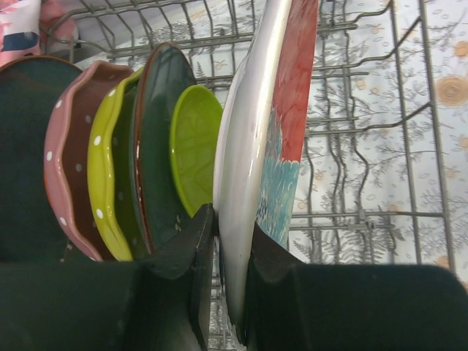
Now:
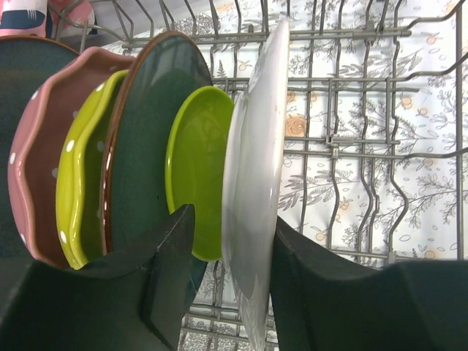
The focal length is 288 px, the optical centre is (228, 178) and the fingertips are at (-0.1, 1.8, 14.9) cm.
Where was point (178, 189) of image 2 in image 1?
[182, 174]
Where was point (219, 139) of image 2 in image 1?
[207, 129]
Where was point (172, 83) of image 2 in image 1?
[169, 86]
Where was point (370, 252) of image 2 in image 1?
[344, 212]
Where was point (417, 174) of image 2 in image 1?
[375, 143]
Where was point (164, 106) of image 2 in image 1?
[164, 105]
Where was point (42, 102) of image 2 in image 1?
[67, 110]
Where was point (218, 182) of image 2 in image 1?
[208, 169]
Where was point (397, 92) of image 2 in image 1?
[352, 76]
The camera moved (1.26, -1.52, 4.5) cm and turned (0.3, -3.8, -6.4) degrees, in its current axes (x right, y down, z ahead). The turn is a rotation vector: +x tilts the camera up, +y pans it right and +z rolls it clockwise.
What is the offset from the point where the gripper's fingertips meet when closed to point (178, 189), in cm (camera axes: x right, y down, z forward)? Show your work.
In image 1: (182, 174)
Lens distortion: small
Without the rotation = (182, 174) rotated by (-0.3, 3.8, 6.4) degrees = (202, 172)
Parallax in x = 202 − 178 = 24 px
Pixels from centre = 202 − 228 = -26 px
Depth = (focal length × move right − pixels from centre × move ahead) ÷ parallax = (288 × 1.26 − (-26) × 4.5) ÷ 24 = (362.88 − (-117)) ÷ 24 = 479.88 ÷ 24 = 20.0 cm
Right of the camera = (x − centre x) × depth ÷ focal length = (178 − 228) × 20.0 ÷ 288 = -3.5 cm
Down from the camera = (y − centre y) × depth ÷ focal length = (189 − 178) × 20.0 ÷ 288 = 0.8 cm
Offset = (right, down, depth) − fingertips = (-3.5, 0.8, 20.0) − (-0.1, 1.8, 14.9) = (-3.4, -1.0, 5.1) cm
Between the fingers? no
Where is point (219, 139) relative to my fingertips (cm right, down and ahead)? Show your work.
In image 1: (207, 129)
Lens distortion: small, but there's too little parallax to triangulate reliably
Estimated depth ≈ 26.7 cm
Right of the camera = (x − centre x) × depth ÷ focal length = (219 − 228) × 26.7 ÷ 288 = -0.8 cm
Down from the camera = (y − centre y) × depth ÷ focal length = (139 − 178) × 26.7 ÷ 288 = -3.6 cm
Offset = (right, down, depth) − fingertips = (-0.8, -3.6, 26.7) − (-0.1, 1.8, 14.9) = (-0.7, -5.4, 11.8) cm
Between the fingers? no
